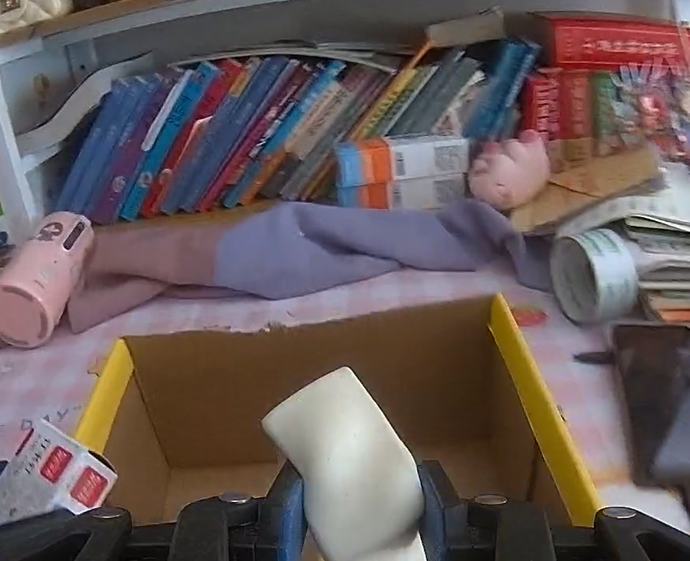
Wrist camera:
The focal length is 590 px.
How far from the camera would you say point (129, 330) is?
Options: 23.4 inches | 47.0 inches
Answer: 23.4 inches
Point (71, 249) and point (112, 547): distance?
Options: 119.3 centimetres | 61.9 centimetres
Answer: 61.9 centimetres
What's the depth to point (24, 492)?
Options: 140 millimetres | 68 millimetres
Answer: 140 millimetres
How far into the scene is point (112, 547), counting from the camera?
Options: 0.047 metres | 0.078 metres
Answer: 0.078 metres
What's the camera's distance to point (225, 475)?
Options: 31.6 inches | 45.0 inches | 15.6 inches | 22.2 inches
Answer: 15.6 inches
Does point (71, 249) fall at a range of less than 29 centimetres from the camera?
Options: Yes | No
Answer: No
